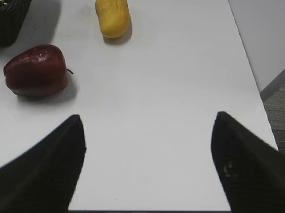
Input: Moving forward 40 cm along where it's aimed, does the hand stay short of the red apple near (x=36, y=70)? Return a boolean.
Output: False
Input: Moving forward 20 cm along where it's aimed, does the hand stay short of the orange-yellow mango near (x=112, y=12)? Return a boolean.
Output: True
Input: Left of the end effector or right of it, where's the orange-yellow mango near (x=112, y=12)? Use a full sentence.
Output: Relative to the end effector, the orange-yellow mango near (x=112, y=12) falls on the left.
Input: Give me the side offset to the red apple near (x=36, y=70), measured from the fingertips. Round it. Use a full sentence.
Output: To be in line with the red apple near (x=36, y=70), the fingertips should slide 15 cm left.
